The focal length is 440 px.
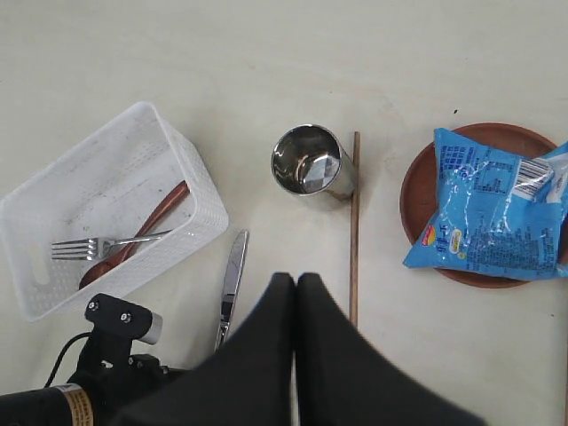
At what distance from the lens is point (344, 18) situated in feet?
1.637

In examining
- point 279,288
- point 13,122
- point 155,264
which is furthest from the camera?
point 13,122

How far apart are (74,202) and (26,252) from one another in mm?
82

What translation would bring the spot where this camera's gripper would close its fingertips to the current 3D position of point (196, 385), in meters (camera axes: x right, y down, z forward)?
(-0.014, -0.006, -0.056)

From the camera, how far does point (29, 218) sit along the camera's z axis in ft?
1.705

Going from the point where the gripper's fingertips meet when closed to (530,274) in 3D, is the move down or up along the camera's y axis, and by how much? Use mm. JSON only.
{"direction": "down", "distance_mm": 28}

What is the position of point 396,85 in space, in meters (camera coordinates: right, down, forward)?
(0.118, -0.115, 0.460)

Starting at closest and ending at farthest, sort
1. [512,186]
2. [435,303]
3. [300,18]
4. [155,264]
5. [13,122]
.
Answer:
[512,186] < [435,303] < [155,264] < [300,18] < [13,122]

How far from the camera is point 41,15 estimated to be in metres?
0.676

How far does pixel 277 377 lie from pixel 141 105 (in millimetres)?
427

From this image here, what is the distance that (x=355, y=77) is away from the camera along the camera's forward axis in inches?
18.82

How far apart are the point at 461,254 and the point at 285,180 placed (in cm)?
16.3

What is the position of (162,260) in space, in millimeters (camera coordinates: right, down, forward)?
(-127, 69, 461)

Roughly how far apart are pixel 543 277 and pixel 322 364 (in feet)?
1.099

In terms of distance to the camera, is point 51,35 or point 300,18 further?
point 51,35

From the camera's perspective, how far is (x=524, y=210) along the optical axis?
348mm

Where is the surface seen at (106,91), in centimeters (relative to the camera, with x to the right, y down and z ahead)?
(-23.9, -14.0, 59.6)

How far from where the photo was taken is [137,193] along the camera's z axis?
53.9cm

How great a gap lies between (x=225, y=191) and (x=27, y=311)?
231 mm

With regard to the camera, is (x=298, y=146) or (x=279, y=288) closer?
(x=279, y=288)

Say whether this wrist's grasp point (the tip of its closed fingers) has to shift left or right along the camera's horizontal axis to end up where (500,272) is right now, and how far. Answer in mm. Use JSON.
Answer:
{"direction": "right", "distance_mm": 171}

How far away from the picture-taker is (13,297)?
56.8cm

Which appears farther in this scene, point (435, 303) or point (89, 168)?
point (89, 168)

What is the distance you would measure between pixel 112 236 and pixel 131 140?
12.5 cm

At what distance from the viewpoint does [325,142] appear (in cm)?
41.5

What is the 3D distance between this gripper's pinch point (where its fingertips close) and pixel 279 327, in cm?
3.5

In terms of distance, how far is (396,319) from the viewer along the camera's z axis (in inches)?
16.09
